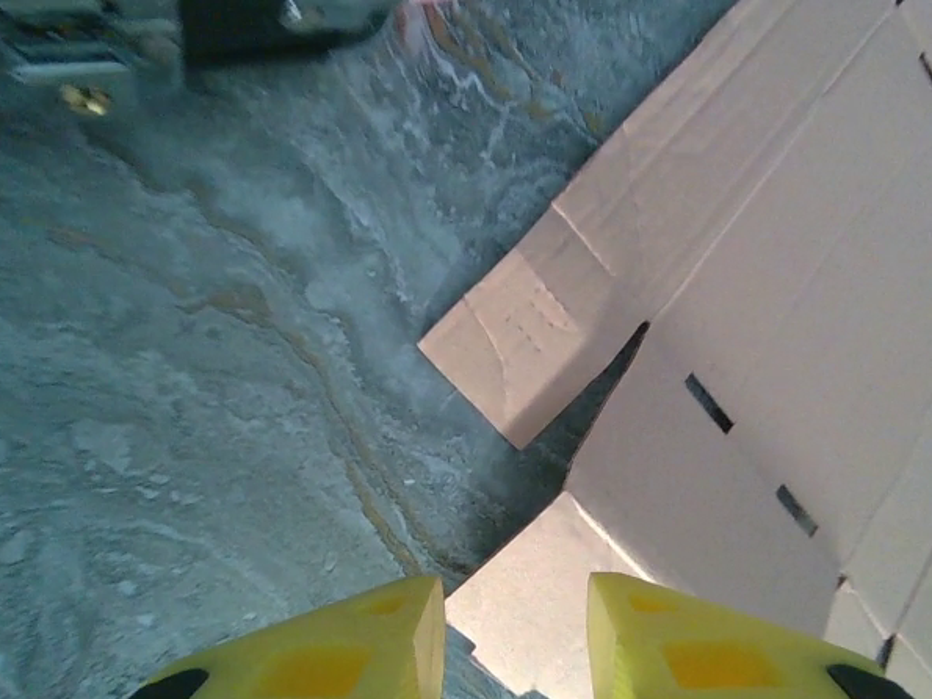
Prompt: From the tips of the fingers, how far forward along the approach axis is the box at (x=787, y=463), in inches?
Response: In the gripper's forward direction, the gap from the tips to the box at (x=787, y=463) measures 3.3 in.

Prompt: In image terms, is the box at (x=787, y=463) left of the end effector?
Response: no

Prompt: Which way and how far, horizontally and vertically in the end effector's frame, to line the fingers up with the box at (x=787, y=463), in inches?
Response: The alignment correction needed for the box at (x=787, y=463) in the tool frame is 3.2 in right and 1.1 in down.

